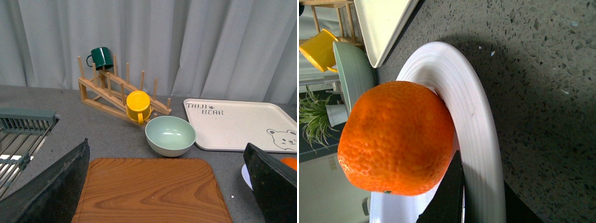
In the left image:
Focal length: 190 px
### Determine the axial distance between the fingertips and the wooden board near <151, 193>. I need it in cm. Reply in plain English.
Moving straight along its axis, the tool tip reaches the level of the wooden board near <151, 193> after 17.8 cm.

### If I wanted my jaws lined up with the wooden board near <151, 193>, how far would I slide sideways (cm)? Reply in plain English.
The lateral offset of the wooden board near <151, 193> from the gripper fingertips is 0.3 cm to the left.

